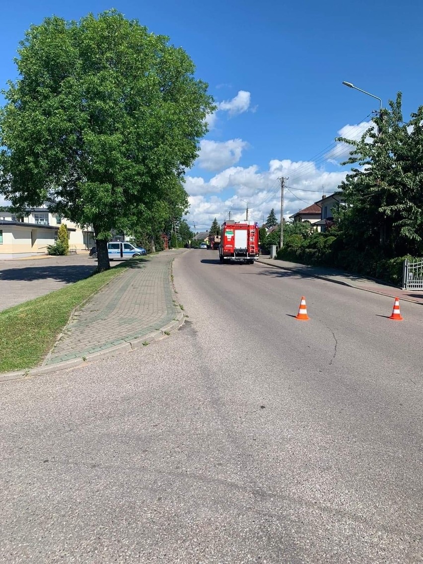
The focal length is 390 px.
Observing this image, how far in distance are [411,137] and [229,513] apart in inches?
746

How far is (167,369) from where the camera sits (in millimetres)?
5703

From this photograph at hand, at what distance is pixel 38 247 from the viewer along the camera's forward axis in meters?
48.0

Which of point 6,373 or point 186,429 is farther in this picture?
point 6,373

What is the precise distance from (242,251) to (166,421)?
87.7ft

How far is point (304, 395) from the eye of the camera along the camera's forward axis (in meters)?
4.71

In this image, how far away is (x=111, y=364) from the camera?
5.89 meters

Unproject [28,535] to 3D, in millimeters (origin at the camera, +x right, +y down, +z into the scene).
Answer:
(-1163, 1611, 2496)

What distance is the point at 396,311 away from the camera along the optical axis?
977cm

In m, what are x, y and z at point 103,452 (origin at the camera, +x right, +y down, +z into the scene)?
(-0.95, 1.50, 3.44)

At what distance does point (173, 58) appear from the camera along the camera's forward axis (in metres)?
22.5

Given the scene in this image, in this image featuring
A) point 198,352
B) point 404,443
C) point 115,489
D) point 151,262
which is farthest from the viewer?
point 151,262

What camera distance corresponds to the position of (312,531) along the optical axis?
2521 millimetres

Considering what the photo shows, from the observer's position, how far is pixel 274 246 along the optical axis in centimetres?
3872

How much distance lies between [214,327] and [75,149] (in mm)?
13022

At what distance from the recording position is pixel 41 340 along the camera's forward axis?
6594 mm

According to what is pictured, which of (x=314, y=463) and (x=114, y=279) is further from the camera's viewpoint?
(x=114, y=279)

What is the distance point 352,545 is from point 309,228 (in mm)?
45503

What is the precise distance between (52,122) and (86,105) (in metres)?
1.97

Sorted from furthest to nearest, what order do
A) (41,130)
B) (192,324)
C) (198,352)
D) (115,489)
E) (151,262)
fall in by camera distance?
(151,262) → (41,130) → (192,324) → (198,352) → (115,489)

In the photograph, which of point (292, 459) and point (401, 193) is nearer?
point (292, 459)

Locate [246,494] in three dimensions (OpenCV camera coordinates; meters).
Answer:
(0.25, 1.55, 2.87)

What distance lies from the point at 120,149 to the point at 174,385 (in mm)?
13266
